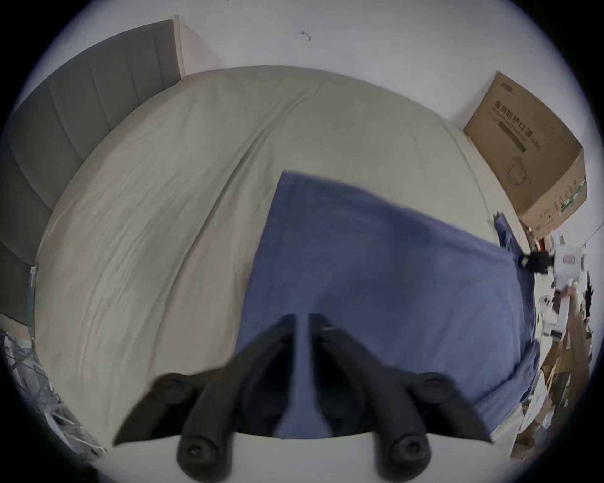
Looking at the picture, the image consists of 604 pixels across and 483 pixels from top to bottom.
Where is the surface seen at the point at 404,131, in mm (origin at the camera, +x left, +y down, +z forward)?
(-236, -255, 319)

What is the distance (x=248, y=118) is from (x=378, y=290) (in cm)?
32.6

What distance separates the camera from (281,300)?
0.14m

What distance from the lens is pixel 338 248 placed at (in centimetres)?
17.2

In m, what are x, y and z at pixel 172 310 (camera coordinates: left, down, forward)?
(0.112, 0.059, 0.122)

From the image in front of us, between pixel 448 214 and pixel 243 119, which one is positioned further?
pixel 243 119

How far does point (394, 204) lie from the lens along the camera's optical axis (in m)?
0.20

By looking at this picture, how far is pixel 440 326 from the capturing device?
152 mm

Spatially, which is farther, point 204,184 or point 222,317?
point 204,184

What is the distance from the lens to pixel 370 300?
0.521 feet

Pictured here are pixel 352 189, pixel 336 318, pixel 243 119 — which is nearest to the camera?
pixel 336 318

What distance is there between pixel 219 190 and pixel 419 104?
93.9 centimetres

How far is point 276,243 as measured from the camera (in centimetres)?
16.3

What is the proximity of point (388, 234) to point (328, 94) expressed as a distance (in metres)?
0.41

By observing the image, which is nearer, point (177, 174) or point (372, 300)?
point (372, 300)

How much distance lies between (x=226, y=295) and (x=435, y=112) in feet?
3.64

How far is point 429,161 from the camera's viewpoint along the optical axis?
0.913ft

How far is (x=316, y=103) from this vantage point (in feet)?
1.03

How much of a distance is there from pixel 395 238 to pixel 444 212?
12.5 cm

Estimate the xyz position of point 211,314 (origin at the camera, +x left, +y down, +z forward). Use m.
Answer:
(0.074, 0.059, 0.127)

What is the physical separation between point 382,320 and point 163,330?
0.20 metres

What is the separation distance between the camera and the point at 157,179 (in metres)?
0.18

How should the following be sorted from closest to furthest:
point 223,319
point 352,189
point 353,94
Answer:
point 223,319 → point 352,189 → point 353,94
